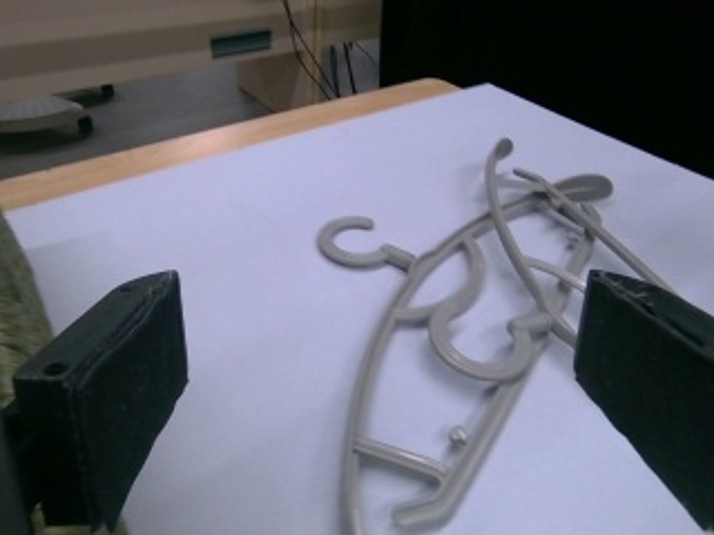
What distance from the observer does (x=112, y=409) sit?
0.07m

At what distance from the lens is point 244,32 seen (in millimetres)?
1450

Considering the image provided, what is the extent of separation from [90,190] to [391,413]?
0.33m

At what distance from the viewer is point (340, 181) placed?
0.46m

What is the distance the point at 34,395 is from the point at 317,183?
41.0cm

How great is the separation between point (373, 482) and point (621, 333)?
0.19 metres

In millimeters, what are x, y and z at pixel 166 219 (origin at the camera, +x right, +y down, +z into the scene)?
(-160, -40, 394)

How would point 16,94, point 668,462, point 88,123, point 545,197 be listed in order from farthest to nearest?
point 88,123 > point 16,94 > point 545,197 > point 668,462

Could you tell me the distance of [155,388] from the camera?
8.1 cm

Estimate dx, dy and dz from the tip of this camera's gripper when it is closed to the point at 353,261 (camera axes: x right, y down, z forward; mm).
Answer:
(-7, -11, 256)

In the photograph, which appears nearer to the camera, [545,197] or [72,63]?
[545,197]

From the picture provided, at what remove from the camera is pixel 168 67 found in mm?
1374

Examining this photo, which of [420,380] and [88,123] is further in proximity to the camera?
[88,123]

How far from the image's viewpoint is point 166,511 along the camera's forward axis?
22.2 cm

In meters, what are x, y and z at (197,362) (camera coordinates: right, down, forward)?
(-0.097, 0.058, 0.289)

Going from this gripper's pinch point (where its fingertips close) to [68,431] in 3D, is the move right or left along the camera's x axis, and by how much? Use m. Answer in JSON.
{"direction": "left", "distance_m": 0.041}

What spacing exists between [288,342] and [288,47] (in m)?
1.50

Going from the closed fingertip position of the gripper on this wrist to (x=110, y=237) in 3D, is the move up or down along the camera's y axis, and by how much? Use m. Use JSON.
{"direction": "up", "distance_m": 0.030}

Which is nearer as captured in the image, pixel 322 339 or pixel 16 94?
pixel 322 339

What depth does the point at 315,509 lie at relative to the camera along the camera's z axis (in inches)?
9.09

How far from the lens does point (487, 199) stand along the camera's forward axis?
0.47 m

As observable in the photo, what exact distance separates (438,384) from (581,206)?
0.26m

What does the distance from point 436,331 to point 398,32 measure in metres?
1.33

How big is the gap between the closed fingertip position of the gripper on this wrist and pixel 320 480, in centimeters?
16.5

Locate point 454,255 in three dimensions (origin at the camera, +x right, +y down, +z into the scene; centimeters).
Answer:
(7.7, -1.0, 39.5)

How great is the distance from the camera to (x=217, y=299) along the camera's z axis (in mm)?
331

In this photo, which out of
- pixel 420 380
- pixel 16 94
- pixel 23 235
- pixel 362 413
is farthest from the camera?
pixel 16 94
